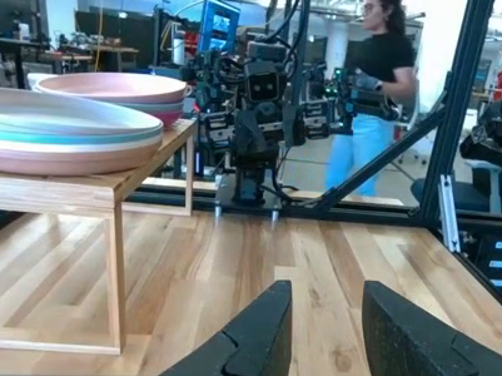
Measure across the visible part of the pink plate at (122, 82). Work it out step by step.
True size ≈ 18.9 cm
Opposite edges: (36, 84), (185, 89)
Size in the image = √((185 − 36)² + (89 − 84)²) = 149 px
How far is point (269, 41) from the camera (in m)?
0.682
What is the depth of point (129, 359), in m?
0.387
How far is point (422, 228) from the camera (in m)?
0.819
